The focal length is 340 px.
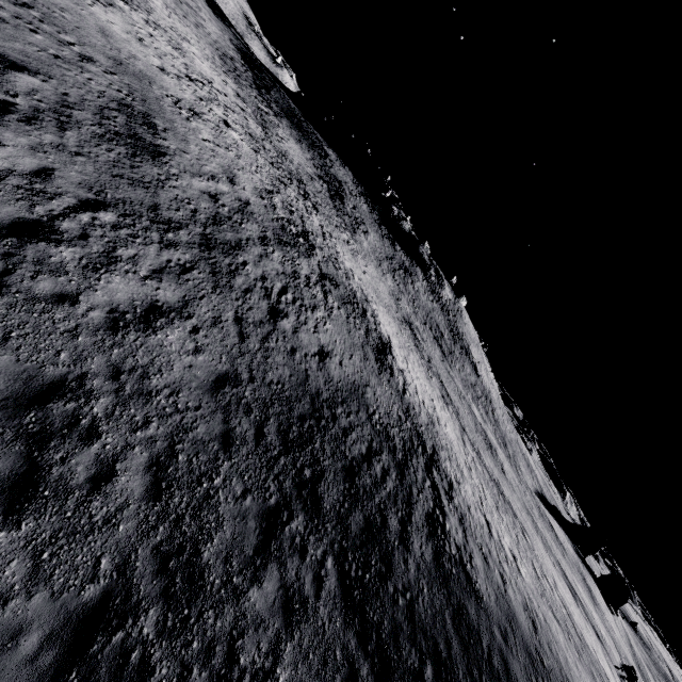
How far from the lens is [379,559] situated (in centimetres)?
1101

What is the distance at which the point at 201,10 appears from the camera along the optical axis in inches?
2074

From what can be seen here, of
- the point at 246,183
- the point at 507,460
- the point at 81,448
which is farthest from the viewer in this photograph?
the point at 507,460

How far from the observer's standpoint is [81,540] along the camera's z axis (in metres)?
5.80

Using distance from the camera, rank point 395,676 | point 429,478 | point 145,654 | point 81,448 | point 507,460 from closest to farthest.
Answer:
point 145,654
point 81,448
point 395,676
point 429,478
point 507,460

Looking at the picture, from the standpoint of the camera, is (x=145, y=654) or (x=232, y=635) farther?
(x=232, y=635)

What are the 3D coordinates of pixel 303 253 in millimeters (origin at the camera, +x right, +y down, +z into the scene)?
(-2390, -5555, 21547)

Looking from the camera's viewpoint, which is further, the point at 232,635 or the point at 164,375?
the point at 164,375

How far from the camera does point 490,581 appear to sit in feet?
52.5

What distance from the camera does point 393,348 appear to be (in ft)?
91.1

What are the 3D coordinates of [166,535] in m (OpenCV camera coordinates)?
(-3.48, 3.88, 6.81)

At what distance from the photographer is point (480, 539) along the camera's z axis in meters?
18.0

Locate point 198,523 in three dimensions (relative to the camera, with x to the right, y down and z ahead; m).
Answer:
(-3.08, 3.96, 7.39)

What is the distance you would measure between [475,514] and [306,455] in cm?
1397

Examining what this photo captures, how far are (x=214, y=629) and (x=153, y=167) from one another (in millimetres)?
14568

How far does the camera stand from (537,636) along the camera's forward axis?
16469 mm

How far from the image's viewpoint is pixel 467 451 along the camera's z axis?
2988 centimetres

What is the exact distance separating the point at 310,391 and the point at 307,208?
76.5ft

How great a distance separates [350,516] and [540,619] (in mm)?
15656

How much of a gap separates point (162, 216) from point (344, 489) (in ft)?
37.4

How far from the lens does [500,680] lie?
1194 cm

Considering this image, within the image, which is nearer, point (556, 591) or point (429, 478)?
point (429, 478)

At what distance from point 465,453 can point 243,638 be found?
24.9 meters
